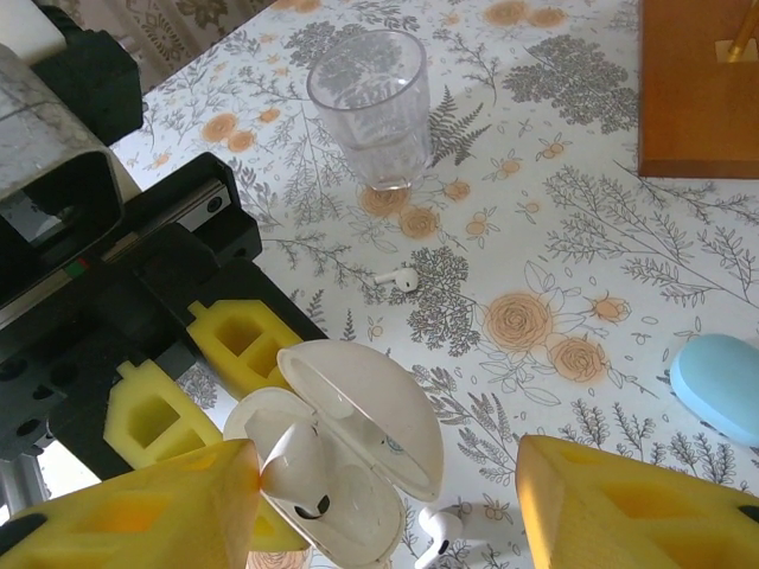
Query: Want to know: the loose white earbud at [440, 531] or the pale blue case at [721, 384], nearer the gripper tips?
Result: I'd say the loose white earbud.
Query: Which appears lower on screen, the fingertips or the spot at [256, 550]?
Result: In the picture, the spot at [256, 550] appears lower than the fingertips.
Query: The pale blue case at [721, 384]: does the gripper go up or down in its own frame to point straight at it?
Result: It's down.
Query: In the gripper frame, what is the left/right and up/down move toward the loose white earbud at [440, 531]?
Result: Go 28 mm right and 139 mm down.
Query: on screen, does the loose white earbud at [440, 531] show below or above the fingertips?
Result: In the camera image, the loose white earbud at [440, 531] is below the fingertips.
